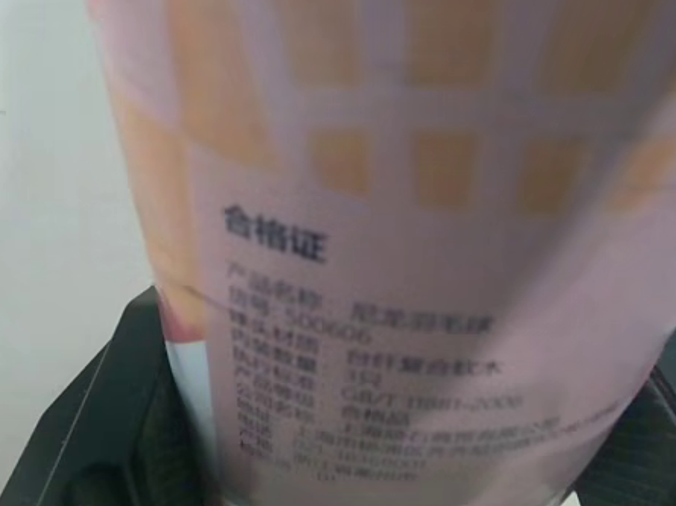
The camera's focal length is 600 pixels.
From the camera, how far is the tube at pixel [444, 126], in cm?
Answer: ~4 cm
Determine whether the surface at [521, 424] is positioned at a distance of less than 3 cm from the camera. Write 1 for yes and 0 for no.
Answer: 0
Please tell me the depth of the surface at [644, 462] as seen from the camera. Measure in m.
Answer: ~0.06 m
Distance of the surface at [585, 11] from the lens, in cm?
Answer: ~4 cm
